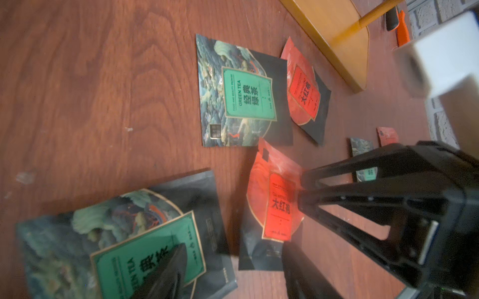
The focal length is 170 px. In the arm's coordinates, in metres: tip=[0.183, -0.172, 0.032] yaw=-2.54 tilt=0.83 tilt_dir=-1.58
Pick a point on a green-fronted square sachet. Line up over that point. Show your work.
Green-fronted square sachet: pixel (123, 264)
Going straight down, the gripper lands at: (217, 238)
Offset right in the image ≈ -0.053 m
Offset up in the image ≈ -0.003 m
Image right, in the arm's axes = (cos(yaw), sin(yaw)) = (cos(-2.54), sin(-2.54)) = (-0.824, -0.566)
Image up, in the arm's axes = (-sin(yaw), cos(yaw)) = (0.566, -0.824)
Move = offset right × image right + offset up × image up = -0.053 × (-0.824, -0.566) + (-0.003) × (0.566, -0.824) = (0.042, 0.032) m
New position = tip + move = (0.183, -0.172) + (0.042, 0.032) = (0.225, -0.140) m
Distance to move = √(0.042² + 0.032²) = 0.053 m
Lined up before the move (within 0.02 m)? 0.053 ≥ 0.02, so no
